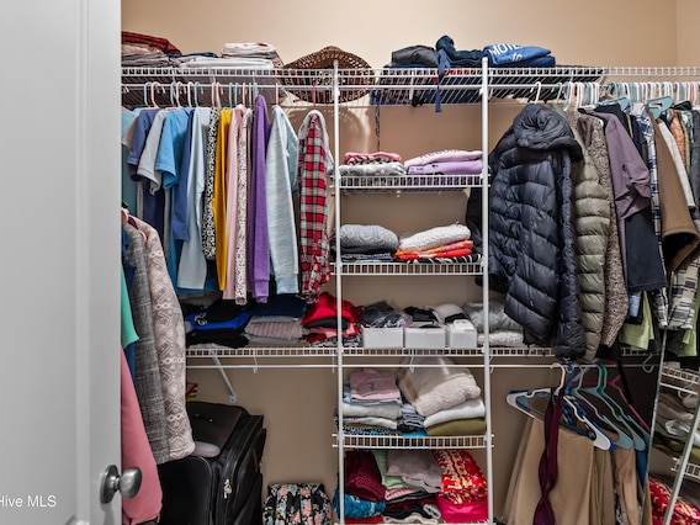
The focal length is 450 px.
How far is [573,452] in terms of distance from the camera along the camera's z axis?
1755 millimetres

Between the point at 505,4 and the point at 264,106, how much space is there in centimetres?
138

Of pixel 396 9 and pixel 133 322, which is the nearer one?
pixel 133 322

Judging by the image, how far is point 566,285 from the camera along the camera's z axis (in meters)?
1.58

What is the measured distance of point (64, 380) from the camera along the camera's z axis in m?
0.66

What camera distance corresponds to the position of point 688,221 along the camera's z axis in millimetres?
1541

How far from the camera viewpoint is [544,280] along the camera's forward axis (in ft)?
5.16

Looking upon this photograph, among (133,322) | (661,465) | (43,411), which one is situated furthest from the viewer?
(661,465)

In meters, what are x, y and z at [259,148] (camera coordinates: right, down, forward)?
(-0.34, -0.43, 1.67)

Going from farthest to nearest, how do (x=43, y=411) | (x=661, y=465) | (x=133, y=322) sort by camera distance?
1. (x=661, y=465)
2. (x=133, y=322)
3. (x=43, y=411)

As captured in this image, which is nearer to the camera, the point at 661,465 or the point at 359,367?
the point at 661,465

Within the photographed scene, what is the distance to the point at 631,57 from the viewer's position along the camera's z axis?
2.24 meters

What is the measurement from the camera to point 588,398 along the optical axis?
205 cm

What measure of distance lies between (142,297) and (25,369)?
54 centimetres

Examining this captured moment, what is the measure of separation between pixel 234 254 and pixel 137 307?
59cm

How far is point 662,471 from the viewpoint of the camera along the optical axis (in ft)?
5.46

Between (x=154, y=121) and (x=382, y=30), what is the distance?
1.20 metres

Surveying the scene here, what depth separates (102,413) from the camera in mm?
769

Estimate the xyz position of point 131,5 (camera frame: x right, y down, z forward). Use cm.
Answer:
(-109, -128, 219)

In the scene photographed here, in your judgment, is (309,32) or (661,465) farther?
(309,32)

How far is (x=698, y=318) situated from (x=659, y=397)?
0.34 m

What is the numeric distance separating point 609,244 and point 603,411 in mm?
858

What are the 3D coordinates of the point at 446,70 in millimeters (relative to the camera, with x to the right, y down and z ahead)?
(390, -774, 1807)
